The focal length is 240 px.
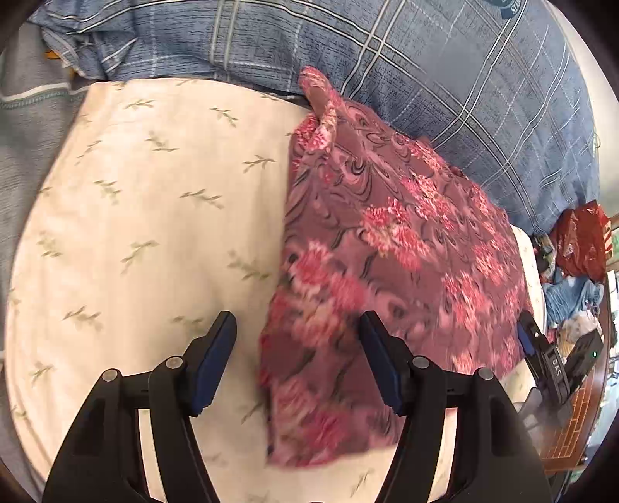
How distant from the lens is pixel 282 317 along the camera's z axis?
0.117 m

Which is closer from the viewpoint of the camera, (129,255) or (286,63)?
(129,255)

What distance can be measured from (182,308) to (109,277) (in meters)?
0.042

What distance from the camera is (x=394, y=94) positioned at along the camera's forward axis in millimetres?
220

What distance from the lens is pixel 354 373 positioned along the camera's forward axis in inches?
4.60

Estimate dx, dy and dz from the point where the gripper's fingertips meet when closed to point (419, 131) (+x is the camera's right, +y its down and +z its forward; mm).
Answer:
(164, -204, 136)

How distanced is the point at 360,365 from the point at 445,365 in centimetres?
9.3

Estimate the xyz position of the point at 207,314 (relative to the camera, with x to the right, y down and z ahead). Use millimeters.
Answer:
(-45, 29, 108)

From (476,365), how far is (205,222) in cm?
26.3

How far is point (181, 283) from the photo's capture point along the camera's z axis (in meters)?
0.107

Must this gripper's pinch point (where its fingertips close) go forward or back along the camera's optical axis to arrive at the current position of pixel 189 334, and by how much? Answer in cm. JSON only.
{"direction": "back", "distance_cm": 2.9}

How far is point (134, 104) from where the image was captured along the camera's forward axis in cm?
12.0

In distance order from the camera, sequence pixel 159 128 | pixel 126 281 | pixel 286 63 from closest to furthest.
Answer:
pixel 126 281, pixel 159 128, pixel 286 63

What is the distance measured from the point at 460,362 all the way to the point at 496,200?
0.381m

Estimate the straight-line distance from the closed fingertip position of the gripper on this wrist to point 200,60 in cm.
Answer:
26.9

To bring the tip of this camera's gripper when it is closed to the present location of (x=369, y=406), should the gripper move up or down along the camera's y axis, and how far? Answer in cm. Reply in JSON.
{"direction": "down", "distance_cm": 5.2}

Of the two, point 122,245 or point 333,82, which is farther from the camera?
point 333,82

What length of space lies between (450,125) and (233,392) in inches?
14.86

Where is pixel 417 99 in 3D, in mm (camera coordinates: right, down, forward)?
(145, -192, 224)

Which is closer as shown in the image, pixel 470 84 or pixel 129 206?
pixel 129 206

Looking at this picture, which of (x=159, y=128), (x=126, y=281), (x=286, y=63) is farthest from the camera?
(x=286, y=63)

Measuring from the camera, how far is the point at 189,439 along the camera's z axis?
0.043m

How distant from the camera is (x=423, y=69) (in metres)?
0.187

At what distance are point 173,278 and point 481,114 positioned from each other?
407 mm

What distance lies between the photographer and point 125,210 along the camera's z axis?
0.102 meters

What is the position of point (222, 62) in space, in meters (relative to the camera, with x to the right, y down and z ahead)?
(-0.082, -0.201, 0.180)

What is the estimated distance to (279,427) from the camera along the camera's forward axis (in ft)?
0.313
